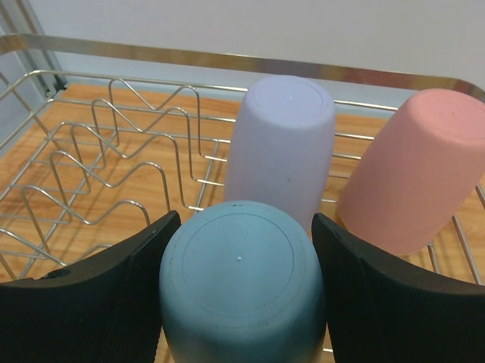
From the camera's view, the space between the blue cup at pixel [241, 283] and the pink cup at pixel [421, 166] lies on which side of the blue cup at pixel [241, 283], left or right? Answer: right
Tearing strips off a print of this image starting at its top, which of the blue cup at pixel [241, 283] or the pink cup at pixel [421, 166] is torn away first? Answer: the pink cup
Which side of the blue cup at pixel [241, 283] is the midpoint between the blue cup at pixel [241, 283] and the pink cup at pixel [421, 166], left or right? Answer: right
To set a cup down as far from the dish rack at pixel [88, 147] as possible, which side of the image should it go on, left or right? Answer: right
